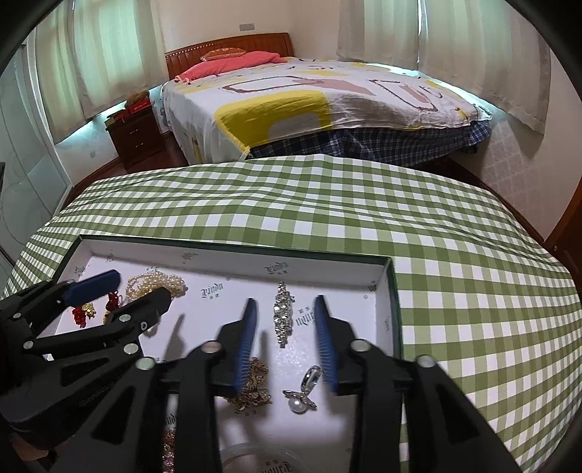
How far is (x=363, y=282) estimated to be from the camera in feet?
0.50

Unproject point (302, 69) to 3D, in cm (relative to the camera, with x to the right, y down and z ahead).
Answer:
(7.6, -76.4, 71.6)

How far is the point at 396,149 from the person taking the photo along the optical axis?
1.751ft

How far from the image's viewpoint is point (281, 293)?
159mm

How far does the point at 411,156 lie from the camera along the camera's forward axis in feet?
1.95

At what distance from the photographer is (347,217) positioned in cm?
20.2

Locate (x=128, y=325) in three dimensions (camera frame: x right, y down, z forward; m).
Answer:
(-0.076, 0.037, 0.085)

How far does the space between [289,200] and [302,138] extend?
214 millimetres

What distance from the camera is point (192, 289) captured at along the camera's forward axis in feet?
0.55

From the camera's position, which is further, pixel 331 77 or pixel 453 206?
pixel 331 77

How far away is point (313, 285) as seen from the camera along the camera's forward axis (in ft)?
0.53

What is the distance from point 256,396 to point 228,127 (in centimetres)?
35.3

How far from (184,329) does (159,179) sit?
261 mm

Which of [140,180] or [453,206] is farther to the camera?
[140,180]

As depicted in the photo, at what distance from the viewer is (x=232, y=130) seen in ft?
1.04

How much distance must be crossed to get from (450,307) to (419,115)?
0.63 metres
